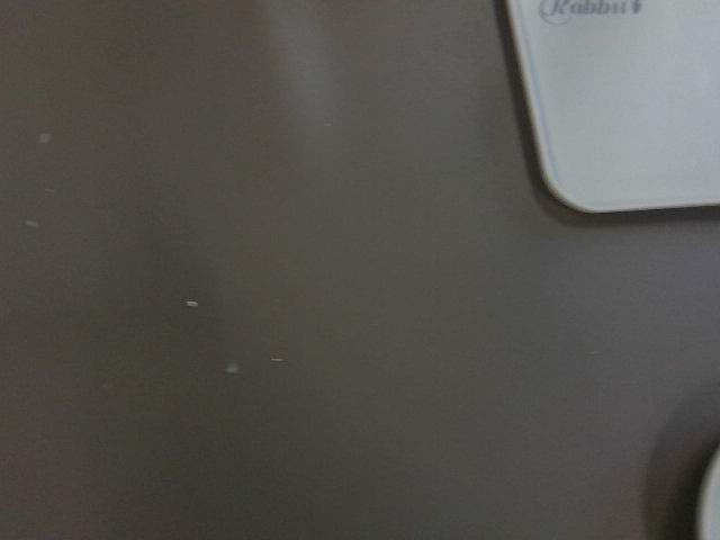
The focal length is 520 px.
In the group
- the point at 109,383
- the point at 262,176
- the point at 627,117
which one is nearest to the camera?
the point at 109,383

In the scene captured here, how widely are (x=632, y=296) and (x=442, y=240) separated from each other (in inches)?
5.09

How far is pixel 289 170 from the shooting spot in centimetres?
34.2

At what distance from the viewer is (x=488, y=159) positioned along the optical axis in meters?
0.356

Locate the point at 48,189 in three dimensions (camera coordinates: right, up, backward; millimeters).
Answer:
(-195, 52, -327)

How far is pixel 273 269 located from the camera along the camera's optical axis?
327mm

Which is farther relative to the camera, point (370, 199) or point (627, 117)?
point (627, 117)

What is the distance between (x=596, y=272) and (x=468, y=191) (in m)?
0.099

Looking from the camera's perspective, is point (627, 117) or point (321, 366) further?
point (627, 117)

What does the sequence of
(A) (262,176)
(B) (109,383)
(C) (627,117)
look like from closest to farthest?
1. (B) (109,383)
2. (A) (262,176)
3. (C) (627,117)

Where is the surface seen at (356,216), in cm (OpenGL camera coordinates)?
(-0.3, 3.7, -33.9)

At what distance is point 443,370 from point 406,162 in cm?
13.8

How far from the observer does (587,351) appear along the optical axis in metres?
0.331

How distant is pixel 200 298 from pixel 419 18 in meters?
0.248

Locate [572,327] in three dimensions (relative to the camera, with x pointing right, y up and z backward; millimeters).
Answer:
(135, -35, -333)

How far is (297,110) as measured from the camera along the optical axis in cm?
35.2

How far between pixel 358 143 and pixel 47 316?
0.220 meters

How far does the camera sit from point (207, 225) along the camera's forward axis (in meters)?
0.330

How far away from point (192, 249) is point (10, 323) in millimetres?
113

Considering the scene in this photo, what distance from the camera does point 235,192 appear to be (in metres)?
0.336

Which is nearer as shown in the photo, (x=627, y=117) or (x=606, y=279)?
(x=606, y=279)

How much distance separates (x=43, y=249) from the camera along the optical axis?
0.318 meters

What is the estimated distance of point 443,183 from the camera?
1.143 feet
